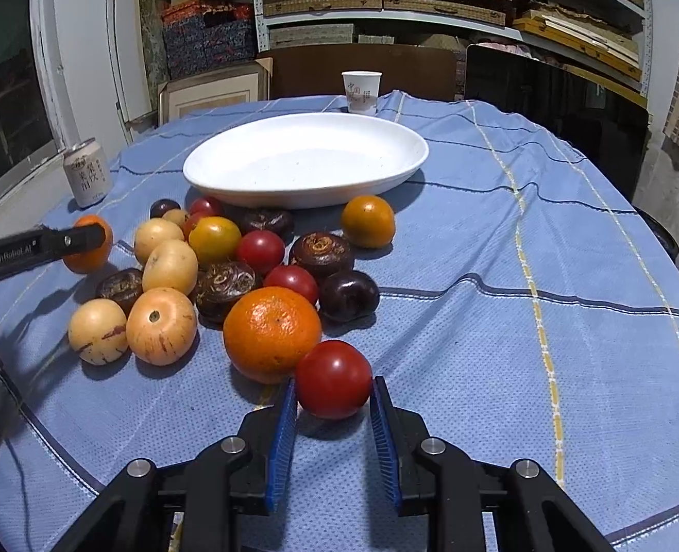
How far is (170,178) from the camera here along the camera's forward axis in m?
0.368

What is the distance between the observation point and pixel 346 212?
0.218 meters

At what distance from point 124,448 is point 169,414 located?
0.106 ft

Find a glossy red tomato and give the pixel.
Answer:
(333, 378)

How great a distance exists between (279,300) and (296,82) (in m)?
1.456

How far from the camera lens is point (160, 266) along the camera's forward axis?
0.173m

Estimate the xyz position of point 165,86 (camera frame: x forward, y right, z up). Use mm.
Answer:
(1298, -915, 1045)

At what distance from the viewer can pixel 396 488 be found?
2.50 inches

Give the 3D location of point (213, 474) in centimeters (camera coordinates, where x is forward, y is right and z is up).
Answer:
(6.0, -3.0, -4.7)

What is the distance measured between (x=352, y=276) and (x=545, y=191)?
0.286 m

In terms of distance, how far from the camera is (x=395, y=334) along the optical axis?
16.9cm

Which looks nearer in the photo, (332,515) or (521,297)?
(332,515)

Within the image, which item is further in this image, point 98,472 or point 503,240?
point 503,240

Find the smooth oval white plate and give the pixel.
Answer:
(384, 174)

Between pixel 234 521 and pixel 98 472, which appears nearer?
pixel 234 521

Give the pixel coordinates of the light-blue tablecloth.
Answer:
(512,274)

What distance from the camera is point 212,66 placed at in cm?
131.5

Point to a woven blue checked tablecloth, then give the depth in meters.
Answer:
[512, 326], 0.170 meters

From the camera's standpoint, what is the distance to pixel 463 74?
110.8 centimetres

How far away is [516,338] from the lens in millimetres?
162

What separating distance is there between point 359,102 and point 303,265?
47.1 cm

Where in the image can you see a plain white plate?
[404, 160]
